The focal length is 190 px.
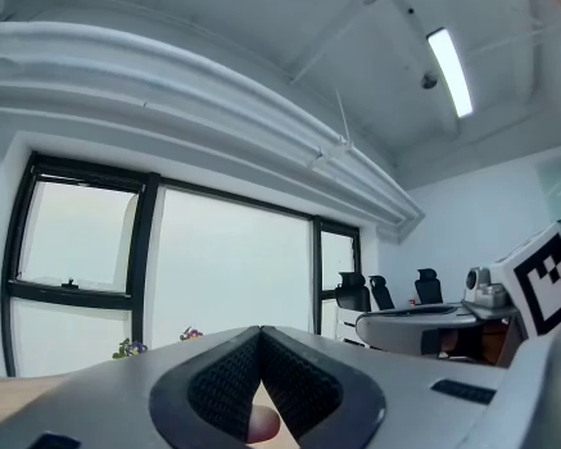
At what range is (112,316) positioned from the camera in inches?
34.55

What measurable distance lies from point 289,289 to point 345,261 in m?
1.018

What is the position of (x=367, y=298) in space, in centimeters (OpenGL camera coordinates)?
(92.6, -75.8, -188.4)

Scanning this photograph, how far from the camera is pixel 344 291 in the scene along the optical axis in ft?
5.958

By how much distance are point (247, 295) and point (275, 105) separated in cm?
141.6

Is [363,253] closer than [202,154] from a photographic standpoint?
No

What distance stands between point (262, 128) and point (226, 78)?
396 millimetres

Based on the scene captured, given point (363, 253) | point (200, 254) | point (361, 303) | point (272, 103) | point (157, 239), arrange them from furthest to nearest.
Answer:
point (363, 253) → point (361, 303) → point (200, 254) → point (157, 239) → point (272, 103)

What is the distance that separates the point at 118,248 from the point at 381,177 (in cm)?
225.1

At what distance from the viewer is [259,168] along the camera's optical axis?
147.7cm

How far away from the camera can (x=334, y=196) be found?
2047 millimetres

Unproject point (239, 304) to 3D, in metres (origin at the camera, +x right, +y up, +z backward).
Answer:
(-0.334, -0.671, -1.502)

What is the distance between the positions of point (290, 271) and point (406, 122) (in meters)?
2.801

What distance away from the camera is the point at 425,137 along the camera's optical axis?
2.813 m

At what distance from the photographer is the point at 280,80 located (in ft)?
5.933

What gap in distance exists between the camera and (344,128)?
2446 millimetres

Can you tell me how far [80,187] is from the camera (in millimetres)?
876

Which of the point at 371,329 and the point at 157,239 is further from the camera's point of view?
the point at 157,239

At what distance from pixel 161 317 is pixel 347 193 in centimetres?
218.0

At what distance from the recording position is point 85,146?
30.18 inches

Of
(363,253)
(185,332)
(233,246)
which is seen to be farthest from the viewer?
(363,253)

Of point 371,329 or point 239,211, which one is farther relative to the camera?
point 239,211

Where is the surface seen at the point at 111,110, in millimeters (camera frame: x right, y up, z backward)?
(-999, 717, -822)
